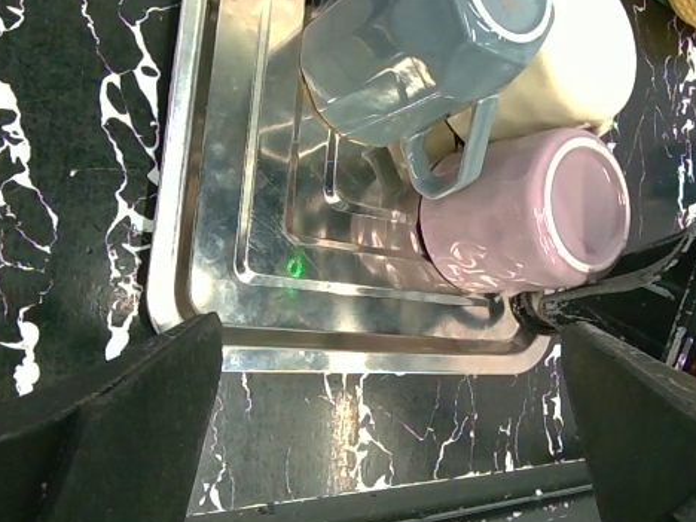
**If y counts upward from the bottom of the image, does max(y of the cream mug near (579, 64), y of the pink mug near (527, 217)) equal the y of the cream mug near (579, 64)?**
yes

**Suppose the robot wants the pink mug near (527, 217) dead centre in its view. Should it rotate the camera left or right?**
right

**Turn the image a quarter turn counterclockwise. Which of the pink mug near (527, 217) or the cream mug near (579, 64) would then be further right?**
the pink mug

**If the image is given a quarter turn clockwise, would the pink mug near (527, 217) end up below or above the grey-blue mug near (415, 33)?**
below

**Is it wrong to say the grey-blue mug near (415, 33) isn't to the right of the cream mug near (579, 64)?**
no

